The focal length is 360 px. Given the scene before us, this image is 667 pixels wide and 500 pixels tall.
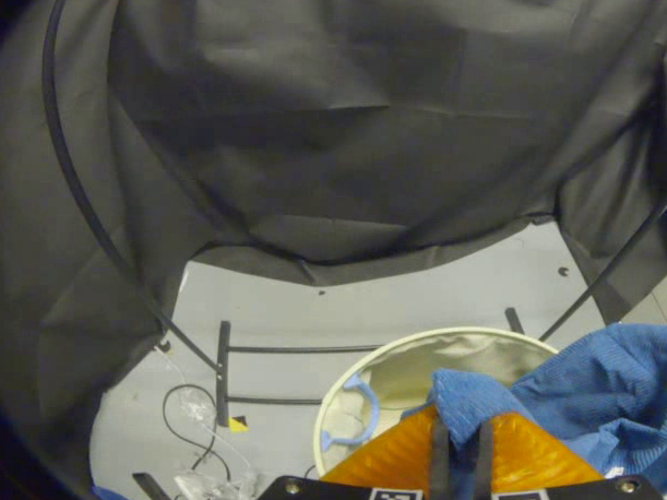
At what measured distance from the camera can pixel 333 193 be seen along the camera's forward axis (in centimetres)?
102.8

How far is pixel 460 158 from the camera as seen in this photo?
92.5 cm

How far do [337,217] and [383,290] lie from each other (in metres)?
0.323

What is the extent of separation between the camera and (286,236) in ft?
3.798

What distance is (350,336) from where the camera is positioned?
107.7cm

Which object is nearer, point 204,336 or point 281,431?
point 281,431

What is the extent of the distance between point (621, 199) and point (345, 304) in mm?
1160

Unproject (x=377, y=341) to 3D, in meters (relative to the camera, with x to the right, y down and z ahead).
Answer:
(0.122, 0.323, 1.057)

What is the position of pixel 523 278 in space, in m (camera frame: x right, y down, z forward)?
(0.689, 0.132, 1.140)

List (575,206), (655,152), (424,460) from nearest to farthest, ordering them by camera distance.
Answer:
(424,460) < (655,152) < (575,206)

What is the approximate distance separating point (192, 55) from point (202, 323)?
0.911 m

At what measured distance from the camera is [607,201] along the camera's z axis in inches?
41.46

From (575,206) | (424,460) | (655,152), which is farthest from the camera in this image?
(575,206)

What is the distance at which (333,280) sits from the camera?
121.9cm

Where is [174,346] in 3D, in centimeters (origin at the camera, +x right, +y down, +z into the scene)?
(-57.0, 35.9, 106.0)

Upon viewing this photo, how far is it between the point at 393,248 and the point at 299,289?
0.367 metres

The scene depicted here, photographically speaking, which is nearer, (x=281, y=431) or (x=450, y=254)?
(x=281, y=431)

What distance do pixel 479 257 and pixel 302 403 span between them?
0.864 meters

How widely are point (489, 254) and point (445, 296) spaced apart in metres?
0.281

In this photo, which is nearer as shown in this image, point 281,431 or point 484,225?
point 281,431

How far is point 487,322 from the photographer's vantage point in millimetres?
1050

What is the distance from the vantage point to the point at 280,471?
0.790 m

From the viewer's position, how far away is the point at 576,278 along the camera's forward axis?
110.6 cm
